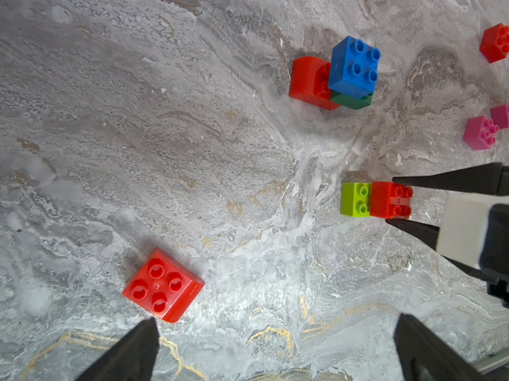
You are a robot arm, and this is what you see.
Told to pick the object farther right in the photo, which should the robot choose: the pink brick located at x=480, y=133 or the blue brick located at x=355, y=58? the pink brick
If a robot misplaced the pink brick located at x=480, y=133 onto the blue brick located at x=355, y=58's location, which direction in the image fixes it, left or right? right
If you swept your eyes up from the bottom edge of the picture, which of the blue brick located at x=355, y=58 or the pink brick located at x=480, y=133 would you come to first? the pink brick
If depth is the z coordinate along the optical axis, pointing away from the lens, is the depth of the blue brick located at x=355, y=58 lower than that of the pink brick located at x=480, y=133? yes
